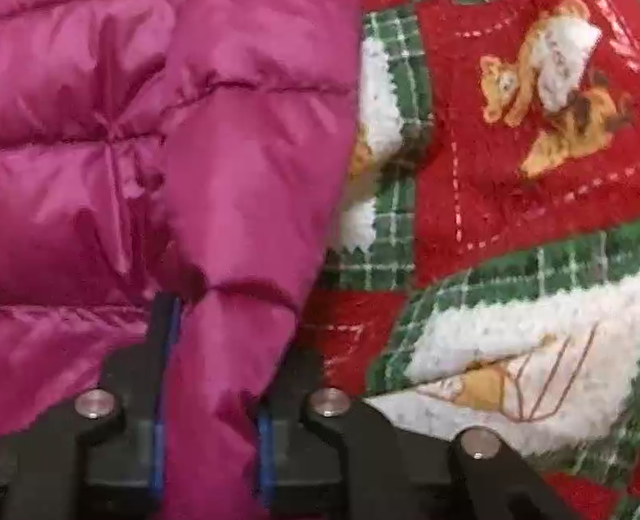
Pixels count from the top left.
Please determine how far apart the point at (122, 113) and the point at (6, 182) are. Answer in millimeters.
36
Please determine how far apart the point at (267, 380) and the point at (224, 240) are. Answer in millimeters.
25
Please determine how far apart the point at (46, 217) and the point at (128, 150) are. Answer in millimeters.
27
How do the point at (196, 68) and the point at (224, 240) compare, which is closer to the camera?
point at (224, 240)
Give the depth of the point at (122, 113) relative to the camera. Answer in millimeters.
117
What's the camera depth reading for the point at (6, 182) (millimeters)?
109
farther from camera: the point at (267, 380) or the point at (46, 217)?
point at (46, 217)
